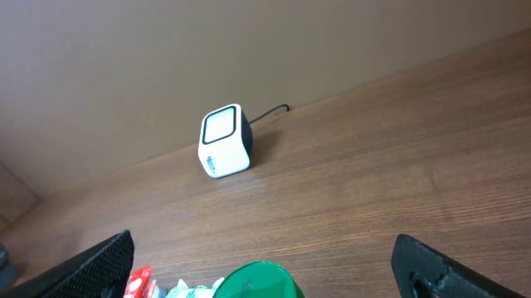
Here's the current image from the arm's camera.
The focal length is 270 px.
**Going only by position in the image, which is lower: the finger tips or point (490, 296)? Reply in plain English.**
In the image, point (490, 296) appears lower than the finger tips.

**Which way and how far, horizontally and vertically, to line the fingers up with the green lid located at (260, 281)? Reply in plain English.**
Move 0.2cm to the left and 9.1cm down.

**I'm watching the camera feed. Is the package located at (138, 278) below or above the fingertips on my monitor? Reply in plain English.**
In the photo, the package located at (138, 278) is below the fingertips.

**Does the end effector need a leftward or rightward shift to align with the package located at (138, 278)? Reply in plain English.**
Looks like left.

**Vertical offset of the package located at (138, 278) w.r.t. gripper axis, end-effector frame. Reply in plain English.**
Just 19.0cm down.

